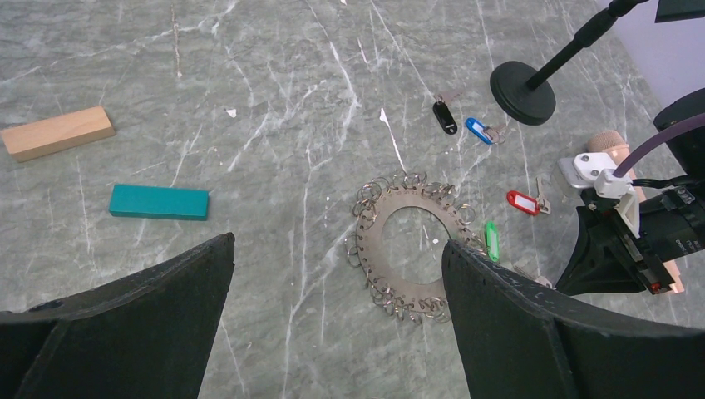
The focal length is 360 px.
Assuming x increases rightward, does the small metal key at column 544, row 205 have a smaller x-coordinate than the image's centre pixel? Format: JSON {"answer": "no"}
For someone standing behind the camera and looking the same way, is the small metal key at column 544, row 205 to their left or right? Format: JSON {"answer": "right"}
